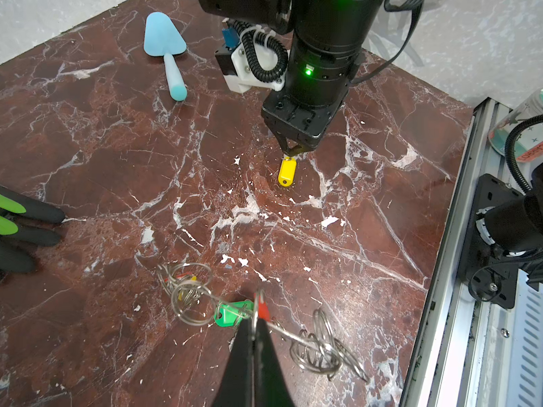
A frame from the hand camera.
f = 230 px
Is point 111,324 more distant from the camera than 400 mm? no
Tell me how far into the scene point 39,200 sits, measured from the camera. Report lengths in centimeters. 25.2 cm
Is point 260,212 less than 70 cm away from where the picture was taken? yes
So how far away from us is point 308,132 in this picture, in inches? 8.9 in
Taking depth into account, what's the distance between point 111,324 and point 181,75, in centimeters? 34.0 cm
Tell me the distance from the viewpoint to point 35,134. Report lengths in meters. 0.295 m
